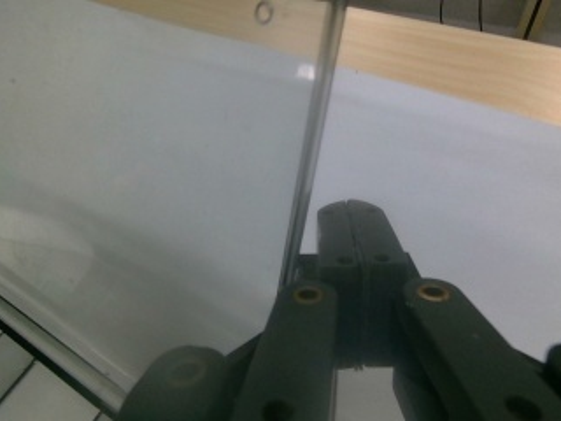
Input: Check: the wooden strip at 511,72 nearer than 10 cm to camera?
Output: no
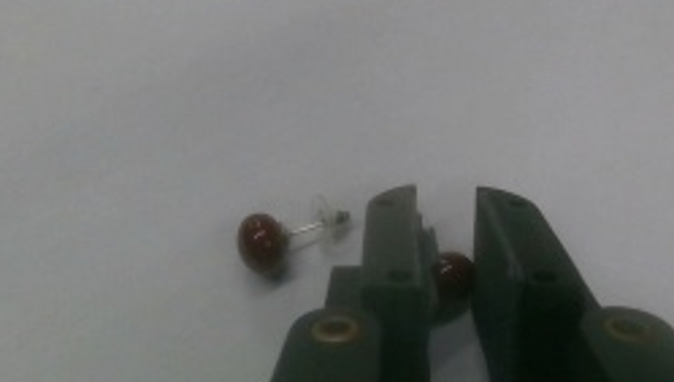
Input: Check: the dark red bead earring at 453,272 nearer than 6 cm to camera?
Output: no
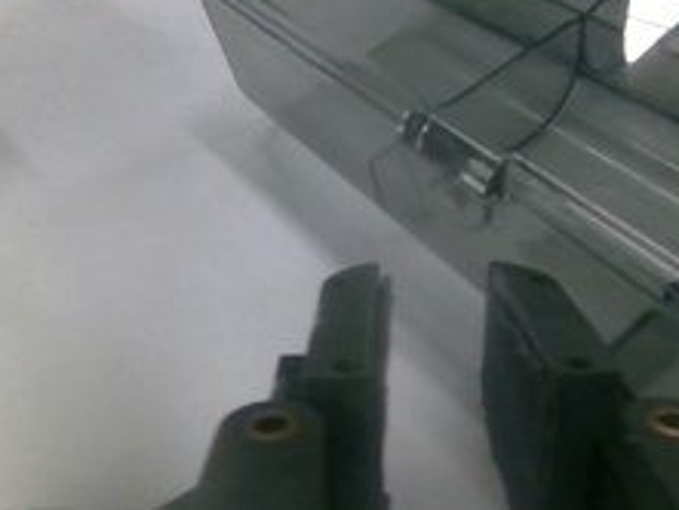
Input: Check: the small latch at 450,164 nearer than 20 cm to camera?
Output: yes
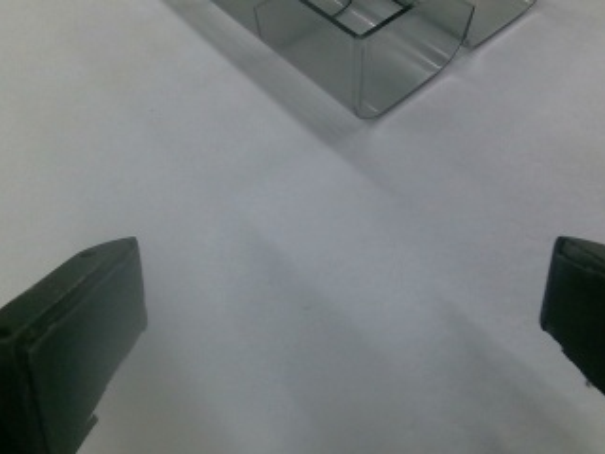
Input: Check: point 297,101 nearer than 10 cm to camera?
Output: no
